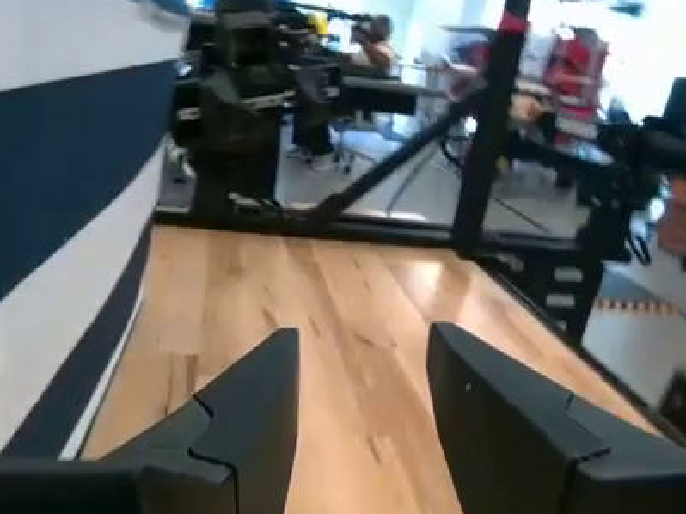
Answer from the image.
Tell me the distance from the viewpoint to the spot at (78, 191). Reply in plain English.

The depth is 22.9 cm.

what depth is the spot at (337, 430) at
Reply in plain English.

Looks like 36.5 cm.

Work out how far the spot at (83, 91) is from the spot at (78, 191). Reply in plain English.

Straight line: 4.4 cm.

